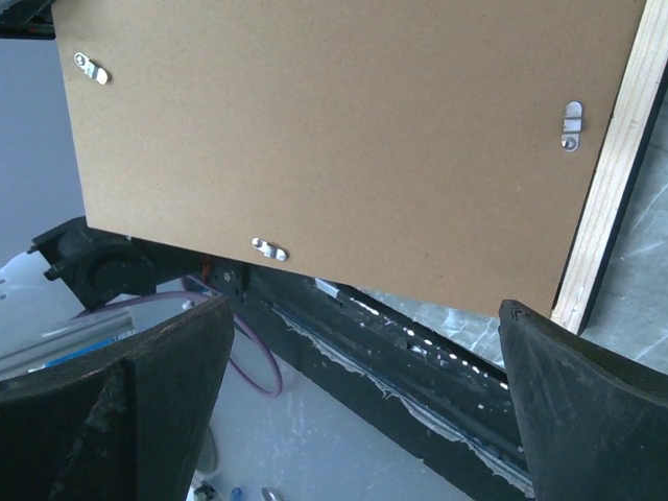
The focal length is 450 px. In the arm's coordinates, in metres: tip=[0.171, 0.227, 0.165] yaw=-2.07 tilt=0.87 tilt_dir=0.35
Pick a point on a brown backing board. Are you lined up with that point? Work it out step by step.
Brown backing board: pixel (335, 127)
Where the gripper would land if lowered straight down: (534, 223)
Offset right in the picture ≈ -0.091 m
Offset up in the picture ≈ 0.047 m
Picture right, in the arm's axes = (cos(yaw), sin(yaw)) = (cos(-2.07), sin(-2.07)) = (-0.479, -0.878)
Picture up, in the arm's axes = (-sin(yaw), cos(yaw)) = (0.878, -0.479)
Move = offset right · picture right + offset up · picture up = -0.091 · (-0.479, -0.878) + 0.047 · (0.878, -0.479) = (0.085, 0.057) m
New position = tip + move = (0.171, 0.227) + (0.085, 0.057) = (0.256, 0.284) m
Length of the move = √(0.085² + 0.057²) = 0.102 m
Lined up (within 0.02 m)? 0.102 ≥ 0.02, so no
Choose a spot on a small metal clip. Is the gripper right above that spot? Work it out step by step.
Small metal clip: pixel (574, 109)
Where the gripper would land if lowered straight down: (534, 223)
Offset right in the picture ≈ 0.012 m
Offset up in the picture ≈ 0.058 m
Picture right, in the arm's axes = (cos(yaw), sin(yaw)) = (cos(-2.07), sin(-2.07)) = (-0.479, -0.878)
Picture up, in the arm's axes = (-sin(yaw), cos(yaw)) = (0.878, -0.479)
Move = offset right · picture right + offset up · picture up = 0.012 · (-0.479, -0.878) + 0.058 · (0.878, -0.479) = (0.045, -0.038) m
New position = tip + move = (0.171, 0.227) + (0.045, -0.038) = (0.216, 0.189) m
Length of the move = √(0.045² + (-0.038)²) = 0.059 m
Lined up (within 0.02 m)? 0.059 ≥ 0.02, so no
